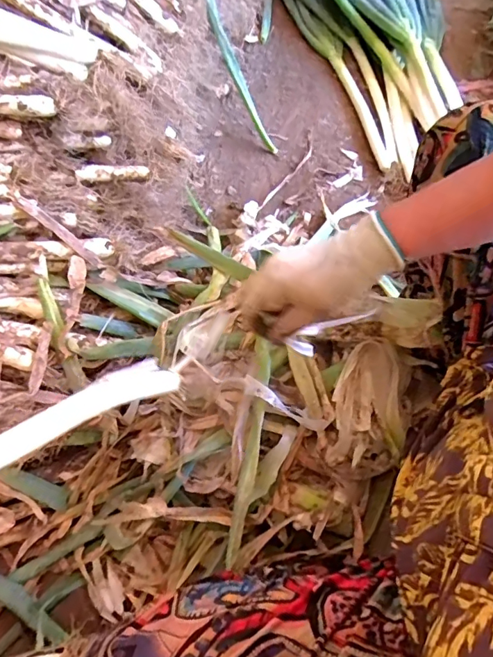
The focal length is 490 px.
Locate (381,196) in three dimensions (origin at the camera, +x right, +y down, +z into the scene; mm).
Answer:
(271, -264, 973)

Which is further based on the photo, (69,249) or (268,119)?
(268,119)

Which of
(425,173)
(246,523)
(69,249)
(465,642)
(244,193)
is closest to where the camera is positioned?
(465,642)

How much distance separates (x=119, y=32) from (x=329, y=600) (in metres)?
0.874

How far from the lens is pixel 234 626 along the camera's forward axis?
32.5 cm

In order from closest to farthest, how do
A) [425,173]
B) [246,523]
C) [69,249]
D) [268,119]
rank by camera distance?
[425,173]
[246,523]
[69,249]
[268,119]

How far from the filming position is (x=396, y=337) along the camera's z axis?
22.30 inches

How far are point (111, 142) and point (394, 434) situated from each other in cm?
56.6

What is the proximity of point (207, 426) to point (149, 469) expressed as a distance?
0.331ft

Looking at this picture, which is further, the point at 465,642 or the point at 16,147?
the point at 16,147

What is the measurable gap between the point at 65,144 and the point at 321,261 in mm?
473

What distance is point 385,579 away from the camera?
0.405 meters

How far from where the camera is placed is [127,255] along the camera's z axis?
2.211 feet

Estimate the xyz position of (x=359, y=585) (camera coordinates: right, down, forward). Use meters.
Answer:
(0.094, 0.213, 0.403)

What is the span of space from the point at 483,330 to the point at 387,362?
0.144 m

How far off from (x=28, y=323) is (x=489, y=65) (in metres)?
1.119

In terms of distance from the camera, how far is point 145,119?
2.408 ft

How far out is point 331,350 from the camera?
2.128 ft

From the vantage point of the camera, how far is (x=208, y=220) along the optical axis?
3.211ft

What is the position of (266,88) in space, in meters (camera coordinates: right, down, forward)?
(0.049, -0.574, 1.161)

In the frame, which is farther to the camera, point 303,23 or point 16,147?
point 303,23

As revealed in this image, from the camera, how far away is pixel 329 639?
34.3cm

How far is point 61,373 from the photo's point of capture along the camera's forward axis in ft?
2.115
